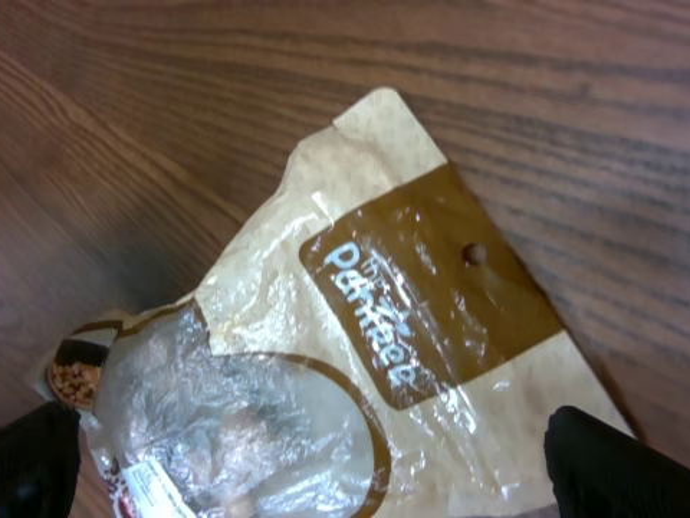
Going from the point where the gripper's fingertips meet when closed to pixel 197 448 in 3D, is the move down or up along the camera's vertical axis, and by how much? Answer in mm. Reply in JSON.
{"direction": "down", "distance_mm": 44}

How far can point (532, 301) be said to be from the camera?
0.154 meters

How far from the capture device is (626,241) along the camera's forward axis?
0.486ft

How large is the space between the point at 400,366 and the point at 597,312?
2.56 inches

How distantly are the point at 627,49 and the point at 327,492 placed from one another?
0.186m

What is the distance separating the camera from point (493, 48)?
6.71 inches

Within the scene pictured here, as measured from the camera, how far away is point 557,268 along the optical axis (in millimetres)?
157

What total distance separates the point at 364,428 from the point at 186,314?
0.082 meters

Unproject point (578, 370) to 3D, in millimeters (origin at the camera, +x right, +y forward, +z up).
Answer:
(73, 149, -35)

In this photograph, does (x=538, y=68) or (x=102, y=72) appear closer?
(x=538, y=68)

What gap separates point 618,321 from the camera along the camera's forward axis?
148mm

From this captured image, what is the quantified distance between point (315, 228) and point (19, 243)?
0.920ft

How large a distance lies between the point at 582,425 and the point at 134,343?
18.1 cm

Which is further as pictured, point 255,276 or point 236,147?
point 236,147

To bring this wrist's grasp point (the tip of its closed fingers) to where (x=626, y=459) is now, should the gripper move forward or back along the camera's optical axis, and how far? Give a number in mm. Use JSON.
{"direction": "back", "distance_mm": 21}

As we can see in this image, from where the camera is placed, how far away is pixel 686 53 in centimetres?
14.3

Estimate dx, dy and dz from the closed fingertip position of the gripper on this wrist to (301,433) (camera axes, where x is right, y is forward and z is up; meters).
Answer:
(-0.012, 0.082, -0.032)

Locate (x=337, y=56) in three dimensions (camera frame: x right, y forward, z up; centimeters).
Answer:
(-0.4, 20.3, 8.8)

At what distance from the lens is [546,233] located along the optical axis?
0.159 meters

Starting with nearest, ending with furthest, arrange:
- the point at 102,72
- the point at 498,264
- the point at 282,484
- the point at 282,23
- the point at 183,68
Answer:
the point at 498,264, the point at 282,484, the point at 282,23, the point at 183,68, the point at 102,72

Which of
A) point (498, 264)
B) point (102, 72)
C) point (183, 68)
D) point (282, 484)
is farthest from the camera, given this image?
point (102, 72)

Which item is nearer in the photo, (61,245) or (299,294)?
(299,294)

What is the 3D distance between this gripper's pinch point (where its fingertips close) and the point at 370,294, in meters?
0.074

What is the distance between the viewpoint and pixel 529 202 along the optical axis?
0.162 metres

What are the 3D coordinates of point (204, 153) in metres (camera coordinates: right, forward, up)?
(-0.073, 0.240, 0.055)

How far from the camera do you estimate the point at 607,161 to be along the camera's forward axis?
0.151 m

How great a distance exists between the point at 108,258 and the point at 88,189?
0.166 ft
